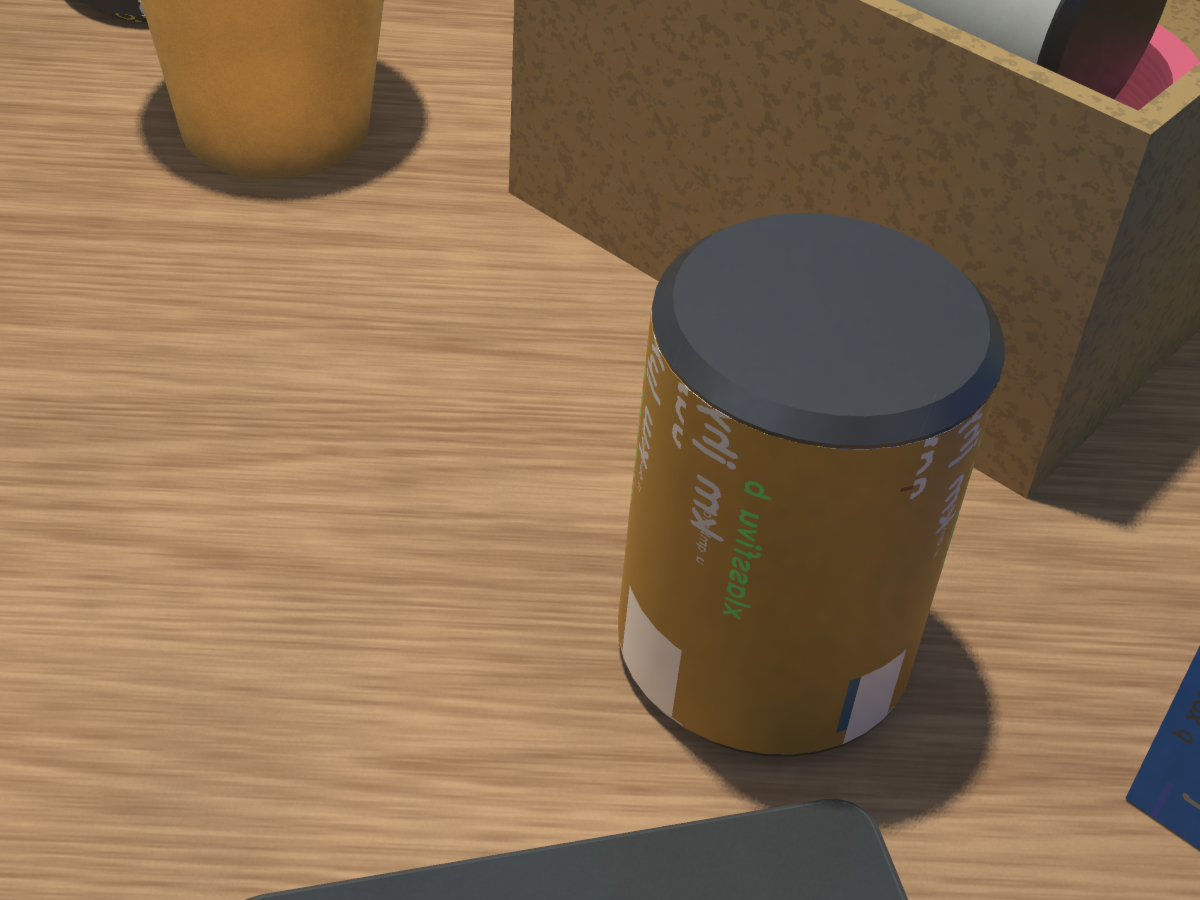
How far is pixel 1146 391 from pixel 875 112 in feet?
0.443

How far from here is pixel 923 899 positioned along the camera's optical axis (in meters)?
0.375

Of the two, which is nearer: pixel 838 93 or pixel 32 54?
pixel 838 93

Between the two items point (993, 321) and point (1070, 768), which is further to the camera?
point (1070, 768)

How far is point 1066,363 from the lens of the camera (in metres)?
0.435

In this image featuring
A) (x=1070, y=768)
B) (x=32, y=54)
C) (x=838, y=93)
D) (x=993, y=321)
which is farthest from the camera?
(x=32, y=54)

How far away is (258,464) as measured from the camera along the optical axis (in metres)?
0.460

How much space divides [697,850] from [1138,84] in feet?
1.073

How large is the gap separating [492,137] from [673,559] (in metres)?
0.256

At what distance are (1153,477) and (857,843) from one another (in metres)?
0.165

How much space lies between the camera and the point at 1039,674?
1.390 ft

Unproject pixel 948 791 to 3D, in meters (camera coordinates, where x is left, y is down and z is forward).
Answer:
(-0.082, 0.081, 0.396)

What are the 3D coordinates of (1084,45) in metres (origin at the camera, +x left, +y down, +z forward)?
(-0.135, -0.113, 0.469)

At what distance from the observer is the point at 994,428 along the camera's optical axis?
1.521ft

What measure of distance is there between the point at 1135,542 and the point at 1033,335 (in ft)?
0.223

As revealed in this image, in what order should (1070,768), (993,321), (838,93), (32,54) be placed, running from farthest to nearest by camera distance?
(32,54), (838,93), (1070,768), (993,321)

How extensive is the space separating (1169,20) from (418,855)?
47.0 centimetres

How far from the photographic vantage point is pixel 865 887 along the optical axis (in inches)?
14.45

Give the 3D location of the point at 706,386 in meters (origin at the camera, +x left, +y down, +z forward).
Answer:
(-0.021, -0.013, 0.332)

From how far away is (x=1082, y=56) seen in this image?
0.472m

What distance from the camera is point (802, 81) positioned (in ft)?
1.469

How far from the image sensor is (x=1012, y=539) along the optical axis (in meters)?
0.457
